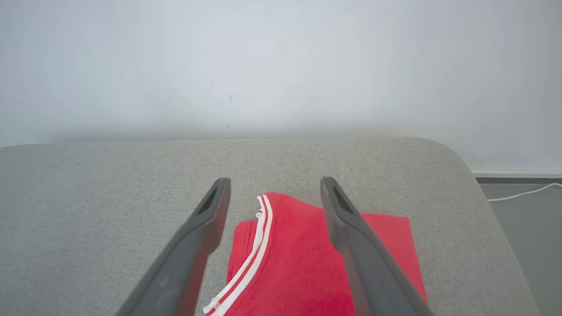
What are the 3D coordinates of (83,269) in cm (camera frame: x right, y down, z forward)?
(-25.7, 14.5, 28.6)

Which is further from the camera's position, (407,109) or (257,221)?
(407,109)

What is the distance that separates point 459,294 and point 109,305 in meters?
0.413

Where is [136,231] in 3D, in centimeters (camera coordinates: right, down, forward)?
(-19.9, 10.1, 31.1)

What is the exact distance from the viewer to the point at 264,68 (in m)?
0.440

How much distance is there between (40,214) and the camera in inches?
13.50

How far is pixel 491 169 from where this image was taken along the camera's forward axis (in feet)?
2.044

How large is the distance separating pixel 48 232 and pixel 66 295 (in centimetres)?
11.1

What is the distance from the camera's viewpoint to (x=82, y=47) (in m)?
0.438

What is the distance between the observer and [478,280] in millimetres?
265

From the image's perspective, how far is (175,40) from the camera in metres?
0.413

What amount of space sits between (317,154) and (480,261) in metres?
0.262

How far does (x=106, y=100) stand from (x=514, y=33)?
0.825 meters

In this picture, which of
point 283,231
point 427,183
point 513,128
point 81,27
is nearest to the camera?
point 283,231

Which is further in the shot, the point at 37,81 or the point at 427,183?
the point at 37,81

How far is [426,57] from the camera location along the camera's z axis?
389 millimetres

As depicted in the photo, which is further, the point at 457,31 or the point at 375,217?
the point at 457,31

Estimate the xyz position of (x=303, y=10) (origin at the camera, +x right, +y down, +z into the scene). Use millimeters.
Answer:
(36, -229, 353)

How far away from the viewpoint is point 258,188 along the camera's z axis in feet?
1.137

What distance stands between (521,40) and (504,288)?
0.379 metres

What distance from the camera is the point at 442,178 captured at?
1.158 feet

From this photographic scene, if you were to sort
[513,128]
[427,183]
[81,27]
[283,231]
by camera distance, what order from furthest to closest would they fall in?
1. [513,128]
2. [81,27]
3. [427,183]
4. [283,231]

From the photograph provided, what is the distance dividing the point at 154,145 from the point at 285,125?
28.7 cm
